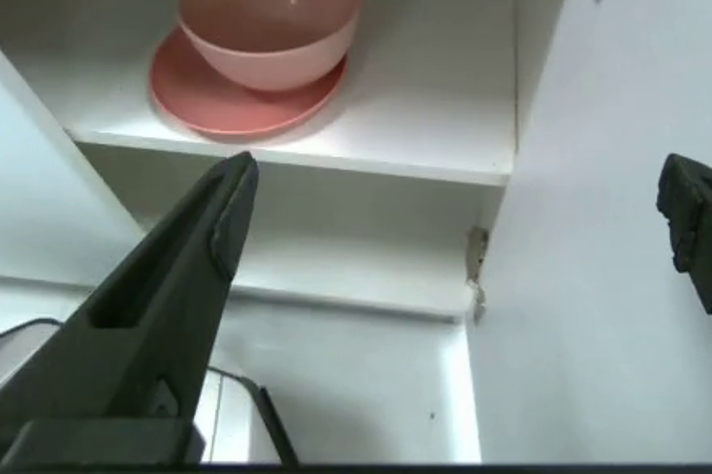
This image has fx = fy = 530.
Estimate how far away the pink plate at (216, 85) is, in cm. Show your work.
True span ~ 14.4 cm
Opposite edges: (150, 74), (324, 103)
Apparent span = sqrt((324 - 150)**2 + (103 - 74)**2) = 176 px
Depth = focal length * true span / apparent span = 530 * 14.4 / 176 = 43.4 cm
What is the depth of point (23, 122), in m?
0.374
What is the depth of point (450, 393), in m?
0.696
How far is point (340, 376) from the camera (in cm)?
70.3
